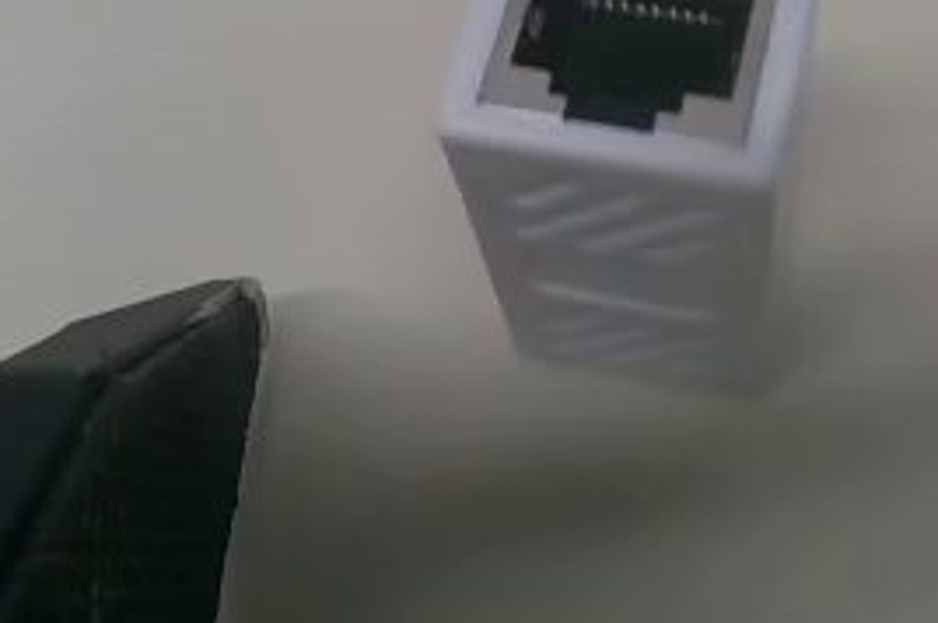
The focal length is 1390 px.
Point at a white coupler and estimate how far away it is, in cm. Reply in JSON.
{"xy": [631, 141], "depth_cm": 7.7}
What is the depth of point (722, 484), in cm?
9.7
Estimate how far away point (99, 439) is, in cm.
7.0
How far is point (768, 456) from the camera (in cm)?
9.8
